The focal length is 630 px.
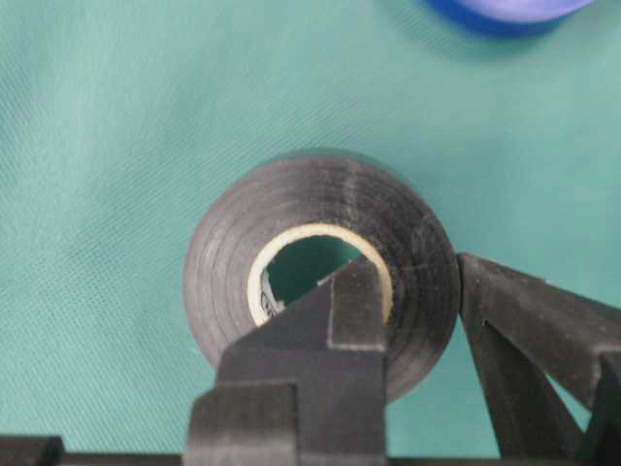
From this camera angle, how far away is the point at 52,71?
0.581 feet

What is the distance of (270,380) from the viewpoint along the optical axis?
80 millimetres

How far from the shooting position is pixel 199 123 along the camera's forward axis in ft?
0.601

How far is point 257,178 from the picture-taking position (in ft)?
0.494

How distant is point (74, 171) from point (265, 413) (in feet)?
0.424

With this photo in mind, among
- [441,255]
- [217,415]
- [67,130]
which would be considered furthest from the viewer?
[67,130]

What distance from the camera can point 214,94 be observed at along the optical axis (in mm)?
184

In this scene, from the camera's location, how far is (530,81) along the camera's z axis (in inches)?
7.71

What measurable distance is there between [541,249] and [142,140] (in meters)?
0.127

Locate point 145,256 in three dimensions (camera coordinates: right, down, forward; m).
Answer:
(-0.047, 0.004, 0.183)

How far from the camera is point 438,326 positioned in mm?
155

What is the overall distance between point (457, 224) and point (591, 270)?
0.155ft

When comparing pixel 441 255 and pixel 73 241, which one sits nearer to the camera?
pixel 441 255

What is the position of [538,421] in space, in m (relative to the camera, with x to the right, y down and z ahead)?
(0.047, 0.036, 0.127)

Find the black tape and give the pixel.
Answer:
(320, 267)

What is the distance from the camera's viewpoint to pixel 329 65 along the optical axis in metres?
0.187

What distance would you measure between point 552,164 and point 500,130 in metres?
0.020

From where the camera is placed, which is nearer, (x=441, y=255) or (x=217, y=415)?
(x=217, y=415)
